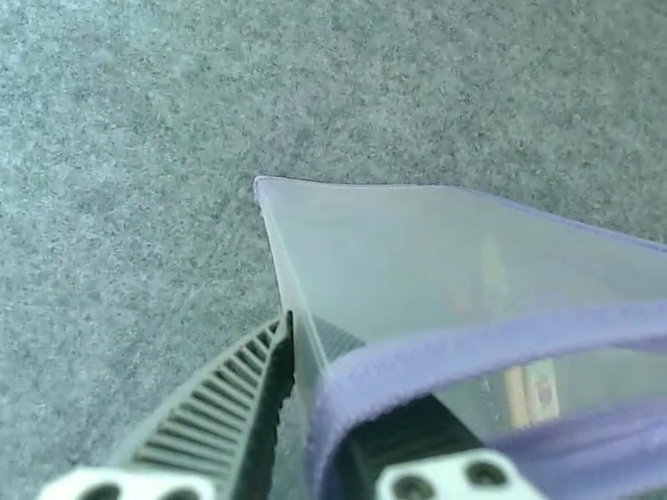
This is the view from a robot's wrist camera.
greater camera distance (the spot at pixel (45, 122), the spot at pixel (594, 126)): The spot at pixel (594, 126)
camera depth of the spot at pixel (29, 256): 0.25 meters
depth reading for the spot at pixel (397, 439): 0.08 meters
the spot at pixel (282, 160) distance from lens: 0.28 meters
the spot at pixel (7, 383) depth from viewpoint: 0.24 meters
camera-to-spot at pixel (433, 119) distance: 0.31 meters
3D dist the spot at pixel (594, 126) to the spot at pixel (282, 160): 0.22 meters
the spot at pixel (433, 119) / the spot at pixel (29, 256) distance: 0.25 meters
